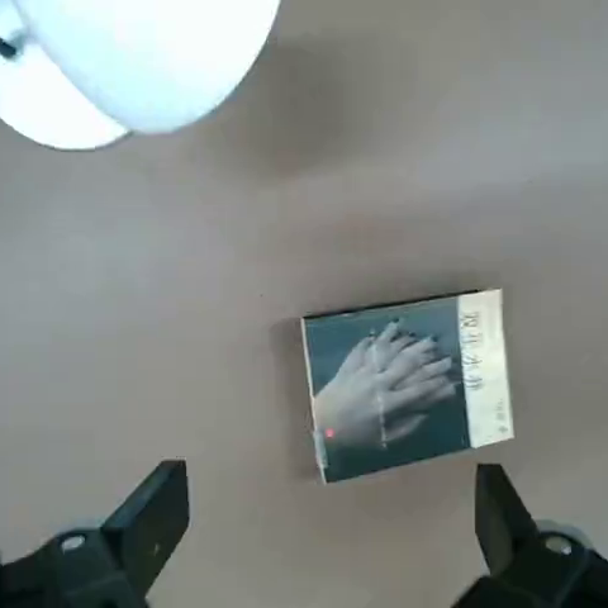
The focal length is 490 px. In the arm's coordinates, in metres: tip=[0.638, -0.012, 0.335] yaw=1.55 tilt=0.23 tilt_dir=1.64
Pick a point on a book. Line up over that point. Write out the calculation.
Book: pixel (403, 385)
Going straight down, the gripper lands at: (278, 327)
Offset right in the image ≈ 0.121 m
Offset up in the image ≈ -0.060 m
Image right, in the arm's axes = (cos(yaw), sin(yaw)) = (cos(1.55), sin(1.55)) = (0.021, 1.000)
Image up, in the arm's axes = (-sin(yaw), cos(yaw)) = (-1.000, 0.021)
Move = offset right × image right + offset up × image up = 0.121 × (0.021, 1.000) + (-0.060) × (-1.000, 0.021) = (0.063, 0.120) m
Target = tip + move = (0.638, -0.012) + (0.063, 0.120) = (0.701, 0.108) m
Length of the move = √(0.063² + 0.120²) = 0.136 m
Lined up before moving (within 0.02 m)? 0.136 ≥ 0.02, so no
